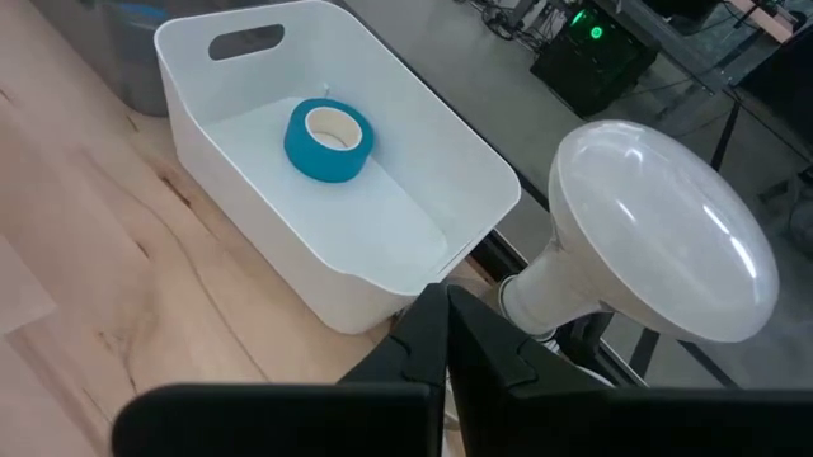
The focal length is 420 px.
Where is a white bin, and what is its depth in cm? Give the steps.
Location: (362, 239)
Edge pixels: (231, 218), (399, 61)
Apparent size = √((399 - 231)² + (218 - 61)²) = 230 px
Real size ≈ 15.1 cm
Depth = focal length × real size / apparent size = 420 × 15.1 / 230 = 27.6 cm
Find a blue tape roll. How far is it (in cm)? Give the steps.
Location: (328, 135)
Edge pixels: (287, 127), (369, 154)
Apparent size = √((369 - 287)² + (154 - 127)²) = 86 px
Real size ≈ 6.0 cm
Depth = focal length × real size / apparent size = 420 × 6.0 / 86 = 29.3 cm
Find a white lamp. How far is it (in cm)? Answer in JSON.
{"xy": [658, 255], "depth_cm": 12.8}
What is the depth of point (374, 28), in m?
2.076
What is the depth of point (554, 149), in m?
2.159
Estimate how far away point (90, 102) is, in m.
0.263
